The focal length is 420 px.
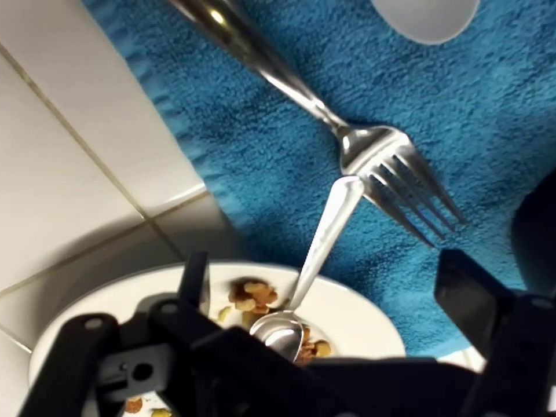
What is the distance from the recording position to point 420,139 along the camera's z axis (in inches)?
7.15

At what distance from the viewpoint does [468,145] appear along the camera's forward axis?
188 millimetres

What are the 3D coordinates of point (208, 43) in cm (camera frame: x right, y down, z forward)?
(-2.4, -5.7, 14.6)

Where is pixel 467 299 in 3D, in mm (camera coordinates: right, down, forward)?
(61, 29, 143)

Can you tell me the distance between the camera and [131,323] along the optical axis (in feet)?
0.371

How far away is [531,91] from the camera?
17.6 centimetres

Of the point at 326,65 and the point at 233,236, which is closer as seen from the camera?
the point at 326,65

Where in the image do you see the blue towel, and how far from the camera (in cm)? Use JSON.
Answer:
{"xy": [242, 128], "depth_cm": 16.7}

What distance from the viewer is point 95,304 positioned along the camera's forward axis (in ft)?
0.630

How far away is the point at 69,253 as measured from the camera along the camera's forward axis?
0.651 feet

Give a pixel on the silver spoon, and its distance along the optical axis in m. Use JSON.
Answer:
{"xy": [324, 244], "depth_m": 0.202}

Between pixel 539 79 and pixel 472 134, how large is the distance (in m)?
0.030

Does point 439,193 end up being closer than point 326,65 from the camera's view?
No

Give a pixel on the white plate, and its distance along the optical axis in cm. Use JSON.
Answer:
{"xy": [370, 330], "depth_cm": 22.9}

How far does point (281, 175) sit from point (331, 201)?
0.087 ft

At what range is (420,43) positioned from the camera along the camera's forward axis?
156 millimetres

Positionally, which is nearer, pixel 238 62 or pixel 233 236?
pixel 238 62

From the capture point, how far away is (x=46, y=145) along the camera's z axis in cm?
16.4

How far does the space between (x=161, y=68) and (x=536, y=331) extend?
0.447ft

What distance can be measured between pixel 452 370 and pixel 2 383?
27.3 centimetres
